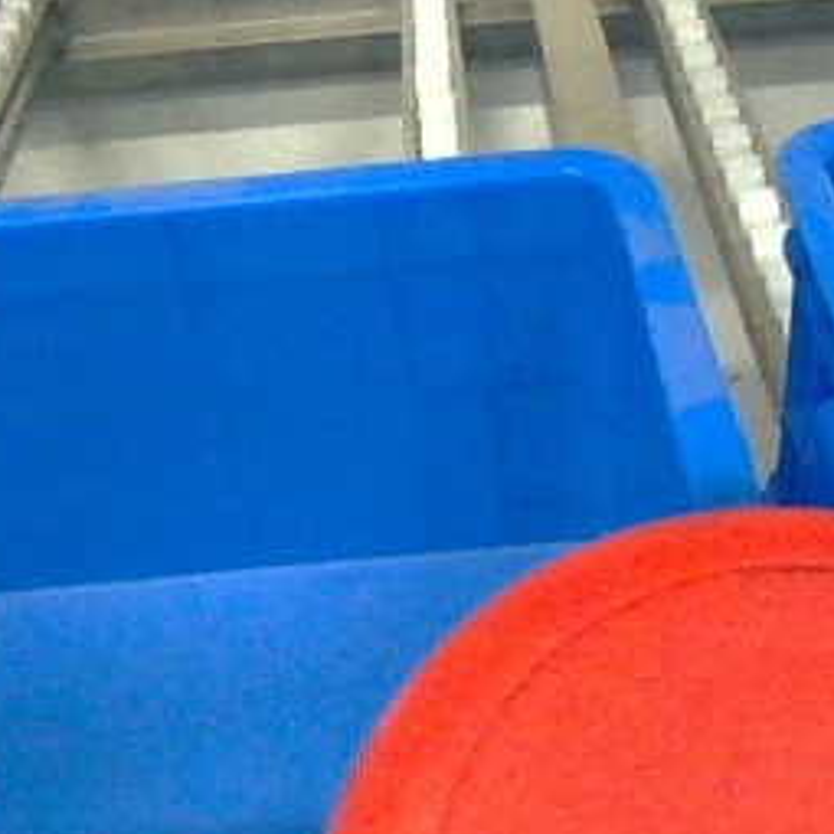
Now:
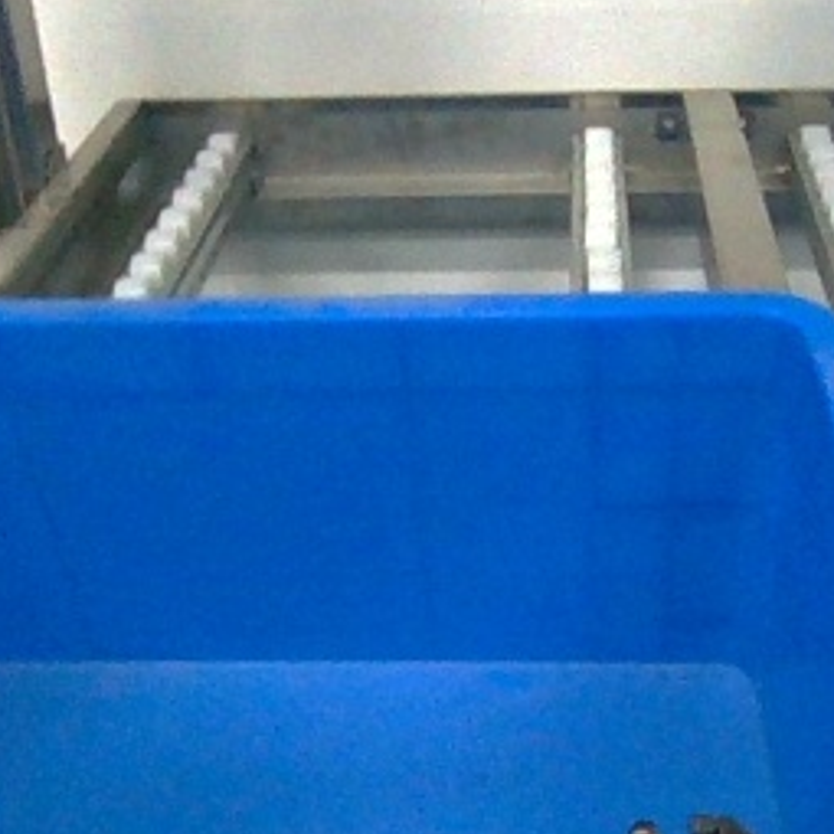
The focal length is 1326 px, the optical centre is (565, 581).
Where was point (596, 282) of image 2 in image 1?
[426, 134]
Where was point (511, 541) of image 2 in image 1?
[328, 438]
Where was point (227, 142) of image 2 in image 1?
[21, 0]
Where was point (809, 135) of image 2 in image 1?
out of view
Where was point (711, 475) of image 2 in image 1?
[530, 351]
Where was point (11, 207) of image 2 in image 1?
out of view
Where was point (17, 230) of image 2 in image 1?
out of view
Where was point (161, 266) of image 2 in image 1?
out of view
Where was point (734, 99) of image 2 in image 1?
out of view
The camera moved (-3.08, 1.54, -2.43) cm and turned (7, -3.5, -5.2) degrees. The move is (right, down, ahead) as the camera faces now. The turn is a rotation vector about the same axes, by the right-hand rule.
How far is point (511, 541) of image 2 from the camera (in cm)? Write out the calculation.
Same point in image 1: (328, 438)
Lens distortion: small
Corrected for the turn = (328, 438) rotated by (-7, 3.5, 5.2) degrees = (418, 584)
Shift in x = 418 - 511 = -93 px
Pixels from centre = 418 - 565 = -147 px
Depth = (focal length · move right - pixels from centre · move ahead) / shift = (1326 · (-3.08) - (-147) · (-2.43)) / (-93) = (-4084.08 - 357.21) / (-93) = -4441.29 / (-93) = 47.8 cm
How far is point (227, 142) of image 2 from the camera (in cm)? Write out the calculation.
Same point in image 1: (21, 0)
Lens distortion: too large to triangulate
Estimated depth ≈ 98.4 cm
